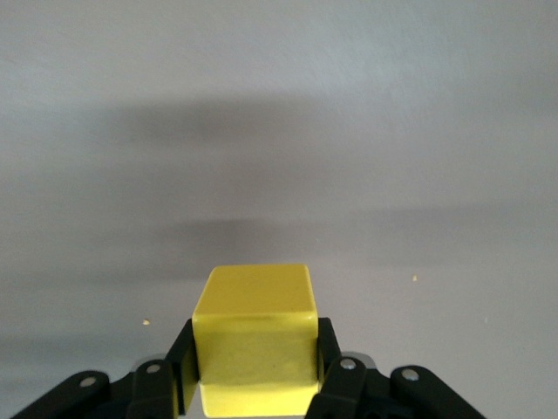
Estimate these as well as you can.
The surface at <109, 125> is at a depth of 25.1 cm.
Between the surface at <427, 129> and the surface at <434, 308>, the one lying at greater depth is the surface at <434, 308>.
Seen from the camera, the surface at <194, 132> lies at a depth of 25.2 cm.
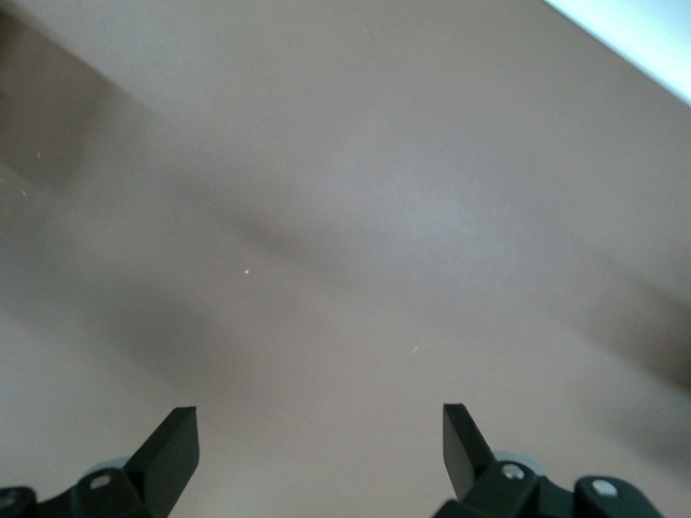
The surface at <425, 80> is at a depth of 51.0 cm.
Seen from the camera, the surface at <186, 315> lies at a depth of 56.6 cm.
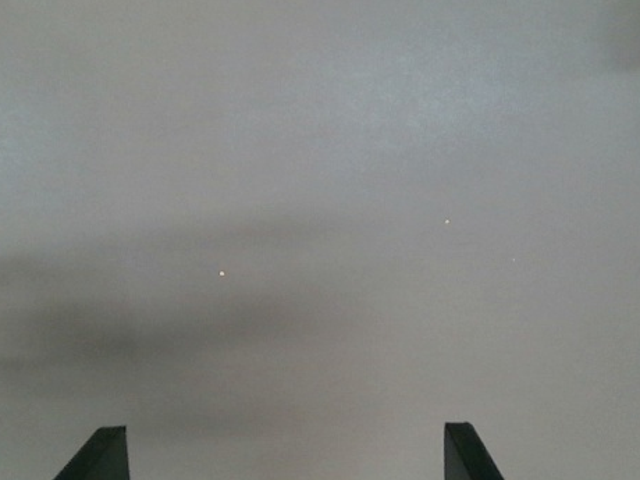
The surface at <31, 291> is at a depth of 59.8 cm.
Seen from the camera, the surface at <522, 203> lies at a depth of 56.0 cm.
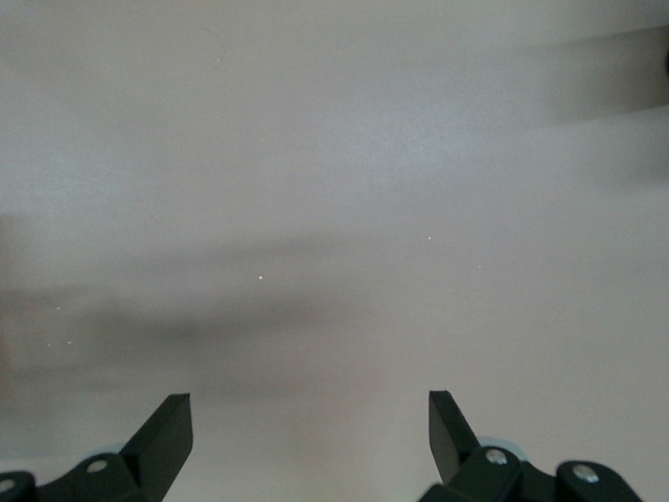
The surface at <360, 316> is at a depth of 59.1 cm.
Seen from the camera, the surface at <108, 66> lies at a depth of 54.0 cm.
